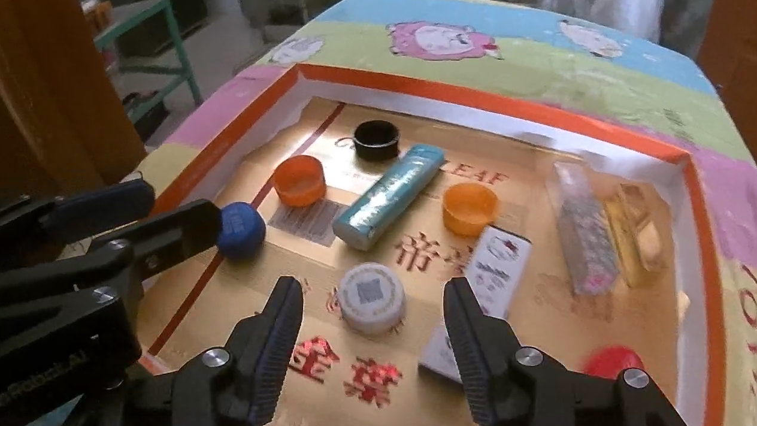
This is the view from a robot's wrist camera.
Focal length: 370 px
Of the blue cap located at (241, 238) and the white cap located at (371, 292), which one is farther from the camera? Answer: blue cap
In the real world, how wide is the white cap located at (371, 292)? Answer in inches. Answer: 1.1
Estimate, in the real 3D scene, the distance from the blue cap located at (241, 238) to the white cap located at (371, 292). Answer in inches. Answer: 2.9
